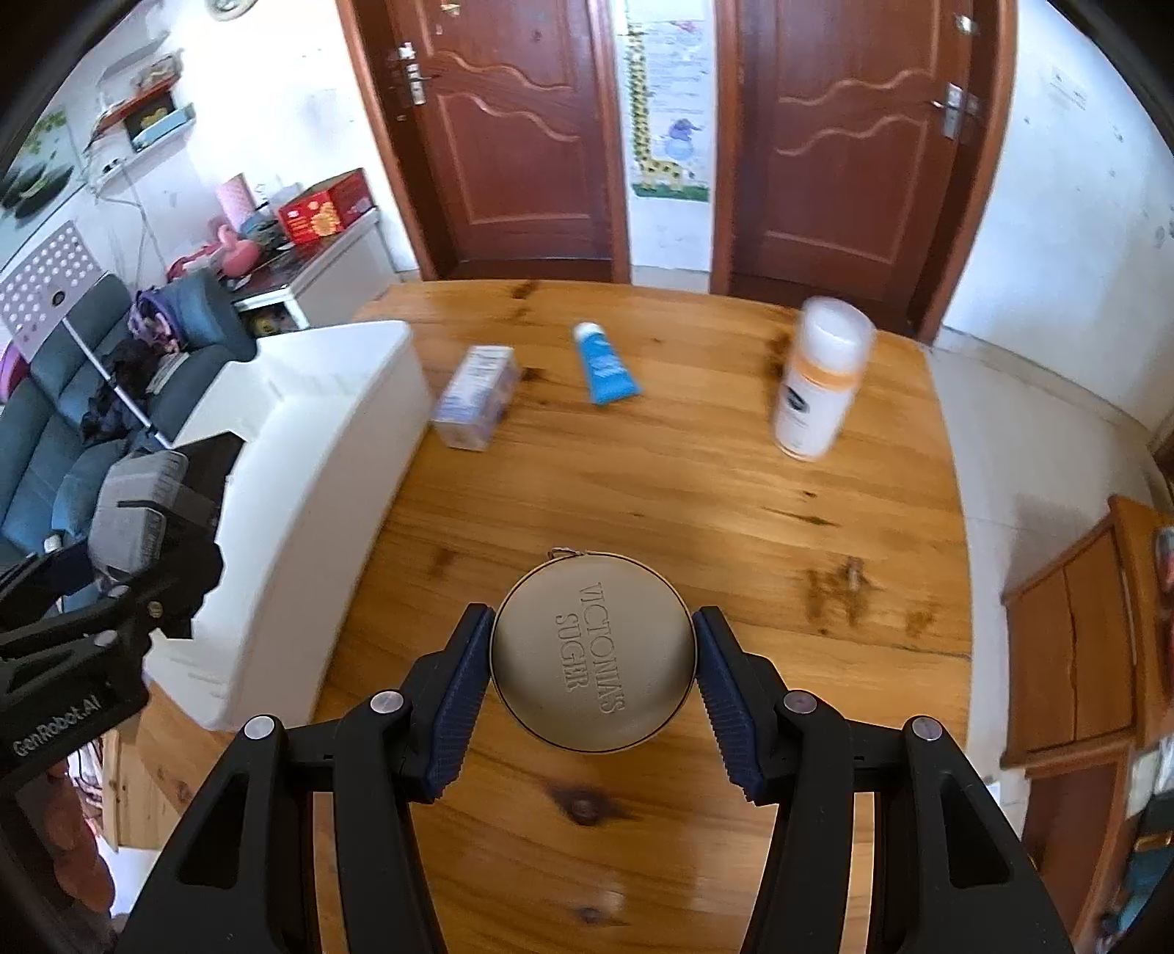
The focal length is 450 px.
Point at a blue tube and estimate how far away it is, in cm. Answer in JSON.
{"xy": [604, 366], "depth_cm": 34.8}
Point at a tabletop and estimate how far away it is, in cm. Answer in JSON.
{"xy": [660, 483], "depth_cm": 30.4}
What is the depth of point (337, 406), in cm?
38.5
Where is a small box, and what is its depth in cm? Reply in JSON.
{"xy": [478, 396], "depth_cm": 31.9}
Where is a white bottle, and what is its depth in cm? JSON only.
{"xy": [819, 382], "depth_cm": 24.2}
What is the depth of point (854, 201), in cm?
112.4
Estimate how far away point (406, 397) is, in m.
0.311
